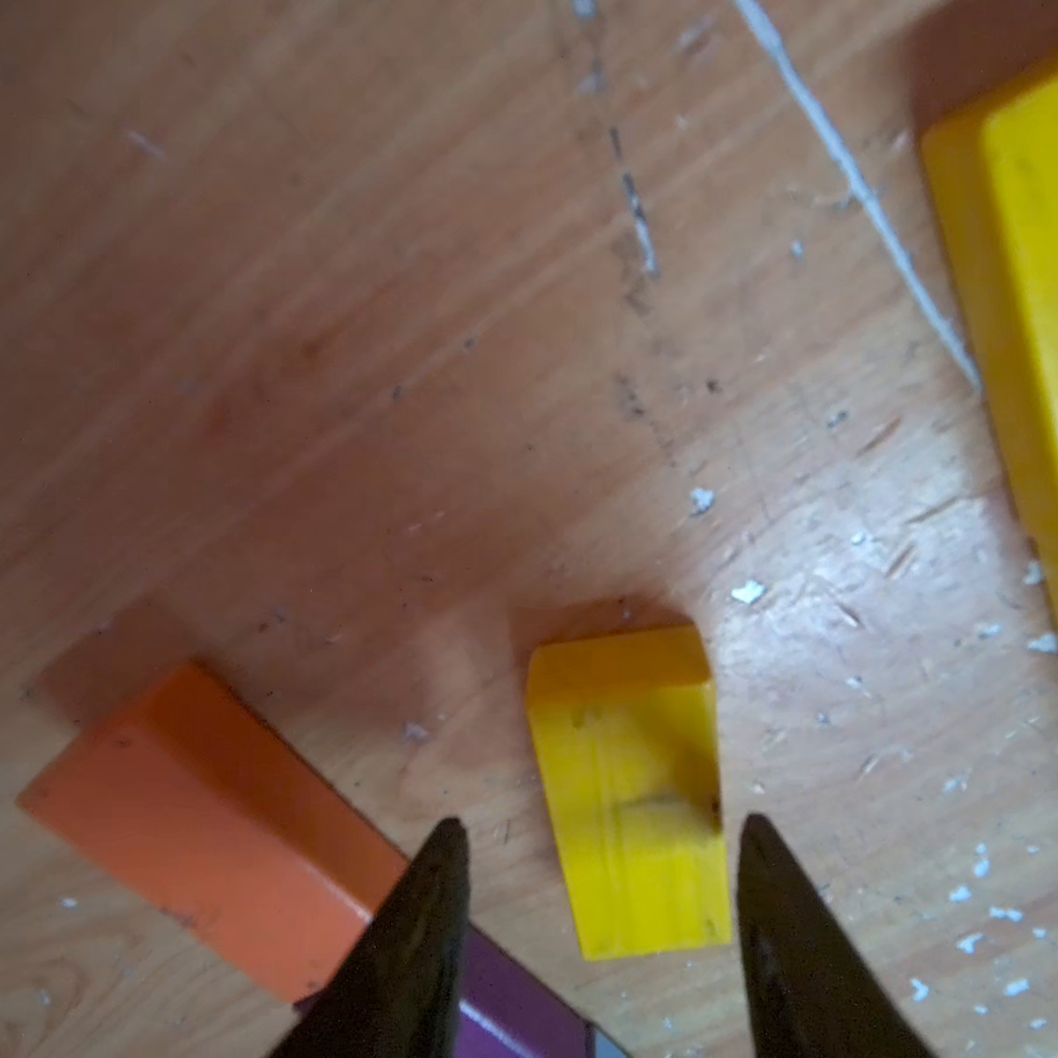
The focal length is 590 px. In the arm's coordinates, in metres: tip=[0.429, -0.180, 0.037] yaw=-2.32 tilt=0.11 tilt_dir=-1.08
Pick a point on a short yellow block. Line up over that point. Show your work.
Short yellow block: pixel (629, 796)
Where the gripper would land: (602, 831)
Offset right in the image ≈ 0.004 m
Offset up in the image ≈ 0.007 m
Image right, in the arm's axes = (cos(yaw), sin(yaw)) = (cos(-2.32), sin(-2.32)) = (-0.681, -0.732)
Image up, in the arm's axes = (-sin(yaw), cos(yaw)) = (0.732, -0.681)
Move = offset right · image right + offset up · image up = 0.004 · (-0.681, -0.732) + 0.007 · (0.732, -0.681) = (0.002, -0.008) m
Target = tip + move = (0.429, -0.180) + (0.002, -0.008) = (0.431, -0.188) m
Distance to move = √(0.002² + (-0.008)²) = 0.008 m
Lined up to begin with (within 0.02 m)? 0.008 < 0.02, so yes
